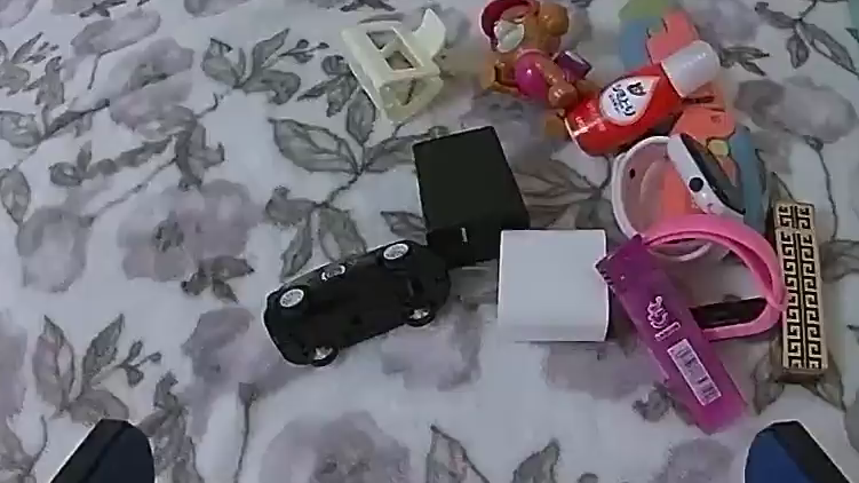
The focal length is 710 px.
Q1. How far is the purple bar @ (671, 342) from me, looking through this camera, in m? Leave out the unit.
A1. 0.245

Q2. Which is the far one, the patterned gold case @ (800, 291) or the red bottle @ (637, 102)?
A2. red bottle

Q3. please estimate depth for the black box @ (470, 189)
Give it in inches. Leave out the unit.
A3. 11.3

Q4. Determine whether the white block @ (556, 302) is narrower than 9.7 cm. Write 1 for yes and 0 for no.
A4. 1

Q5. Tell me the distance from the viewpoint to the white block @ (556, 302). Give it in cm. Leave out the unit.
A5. 25.8

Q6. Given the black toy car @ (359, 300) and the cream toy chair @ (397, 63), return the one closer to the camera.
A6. black toy car

